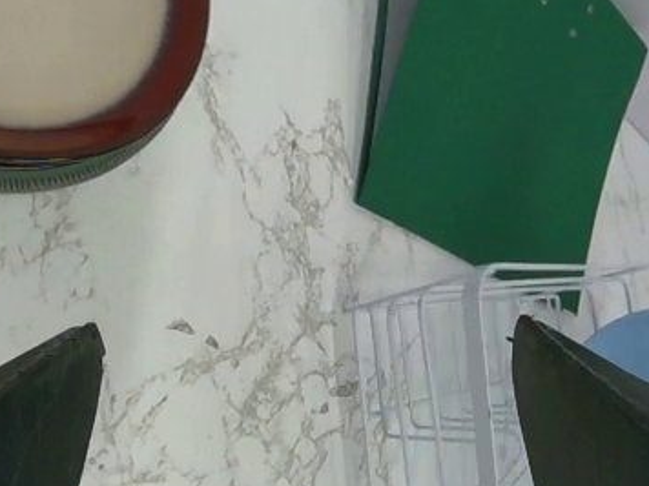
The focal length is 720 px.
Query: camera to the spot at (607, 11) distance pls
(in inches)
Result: That's 25.6 in.
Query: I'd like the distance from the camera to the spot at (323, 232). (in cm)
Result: I'd estimate 44.6 cm.
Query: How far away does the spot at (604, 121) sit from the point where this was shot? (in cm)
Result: About 67.7 cm.
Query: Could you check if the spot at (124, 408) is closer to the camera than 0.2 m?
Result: No.
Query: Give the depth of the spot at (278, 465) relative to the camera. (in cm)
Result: Somewhere near 39.3 cm.
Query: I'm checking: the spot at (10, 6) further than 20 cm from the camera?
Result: Yes.
